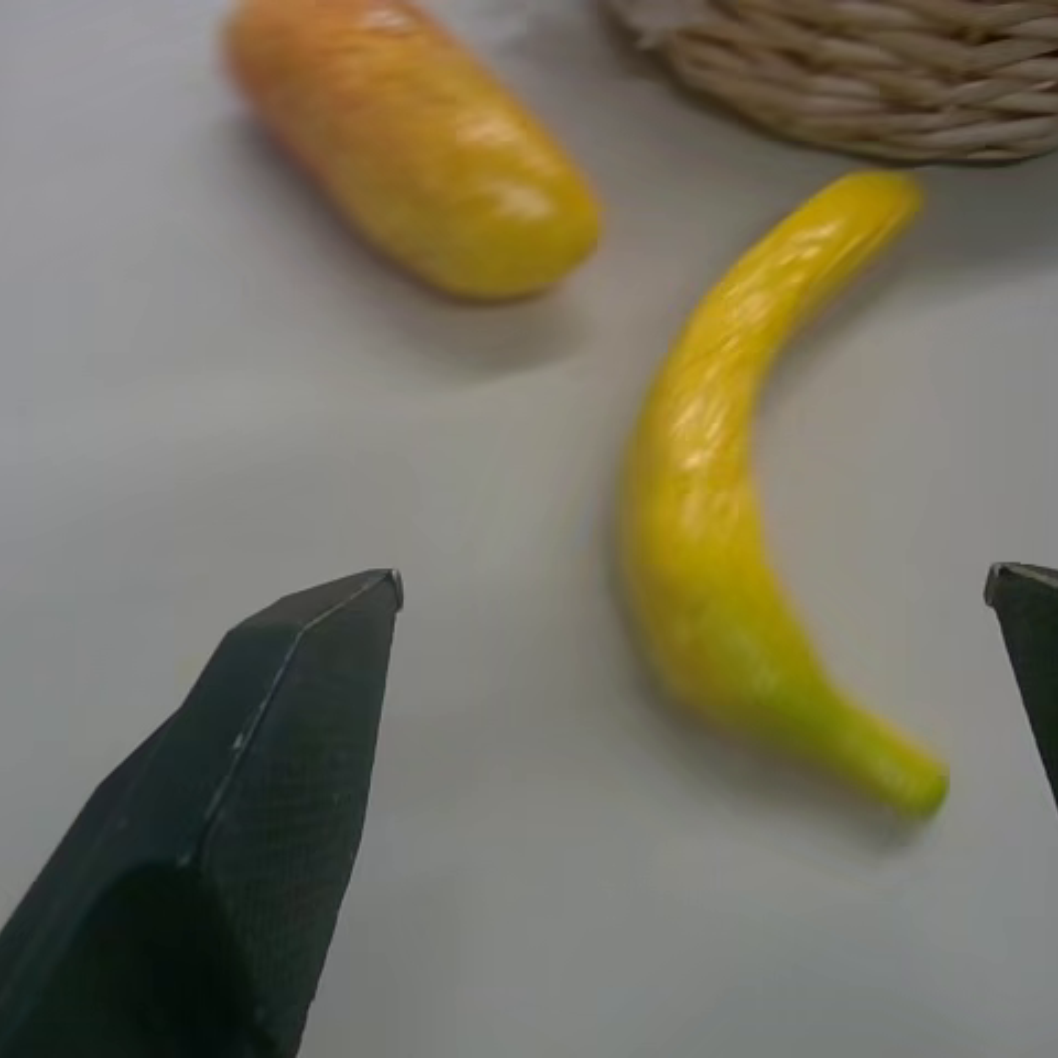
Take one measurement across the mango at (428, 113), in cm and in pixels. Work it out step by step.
Real size ~ 4.8 cm
Endpoints: (333, 203), (481, 64)
Size in the image = sqrt((481 - 333)**2 + (203 - 64)**2) = 203 px
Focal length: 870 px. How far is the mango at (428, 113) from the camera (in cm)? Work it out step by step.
Distance = focal length * real size / size in the image = 870 * 4.8 / 203 = 20.6 cm
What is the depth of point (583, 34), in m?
0.252
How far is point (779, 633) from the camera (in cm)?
15.3
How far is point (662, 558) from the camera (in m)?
0.158
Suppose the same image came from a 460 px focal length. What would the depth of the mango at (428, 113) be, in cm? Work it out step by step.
Distance = focal length * real size / size in the image = 460 * 4.8 / 203 = 10.9 cm
